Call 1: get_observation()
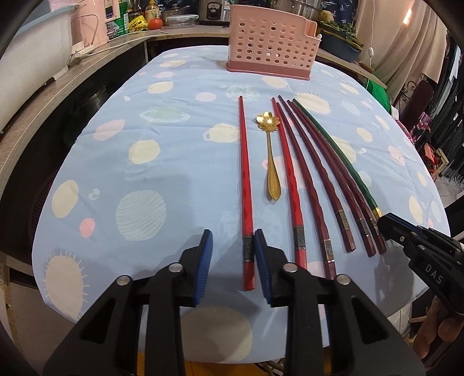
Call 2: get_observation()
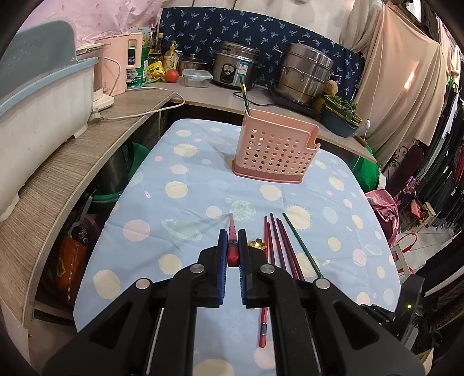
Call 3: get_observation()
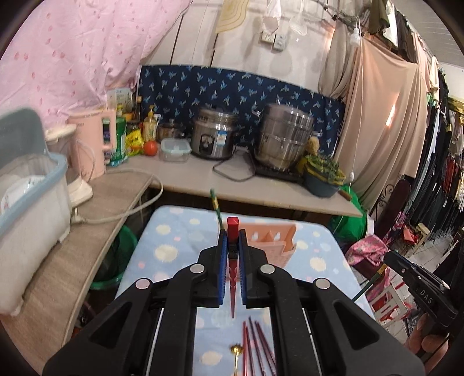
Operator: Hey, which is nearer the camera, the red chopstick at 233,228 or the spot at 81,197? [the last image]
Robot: The red chopstick at 233,228
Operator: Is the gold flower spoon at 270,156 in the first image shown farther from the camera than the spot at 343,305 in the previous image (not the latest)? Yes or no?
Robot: Yes
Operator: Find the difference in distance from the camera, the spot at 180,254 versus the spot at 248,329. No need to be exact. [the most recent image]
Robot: 15 cm
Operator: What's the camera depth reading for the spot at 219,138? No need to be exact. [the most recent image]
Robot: 87 cm
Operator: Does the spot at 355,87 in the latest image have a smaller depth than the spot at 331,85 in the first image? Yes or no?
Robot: No
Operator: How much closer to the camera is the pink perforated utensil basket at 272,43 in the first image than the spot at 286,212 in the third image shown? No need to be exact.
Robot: 64 cm
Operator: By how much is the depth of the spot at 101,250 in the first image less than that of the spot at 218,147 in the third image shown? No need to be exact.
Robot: 79 cm
